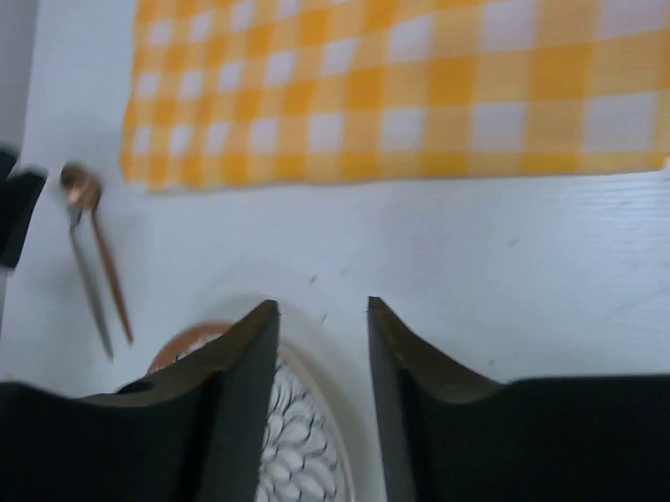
How far must I push the gripper forward so the fingertips line up with the copper spoon at (82,187), in mm? No need to be exact. Don't use digits. two hundred sixty-seven millimetres
The distance from the gripper fingertips to the cloth at (257,91) is what, in mm? No need to be exact. Don't use digits. two hundred twenty-two millimetres
I need to center on the plate at (306,468). Shift left or right? left
Camera-to-plate at (306,468) range, in mm? No need to be exact. Don't use digits. two hundred seventy-six millimetres
Is the copper spoon at (82,187) to the gripper's left or to its right? left
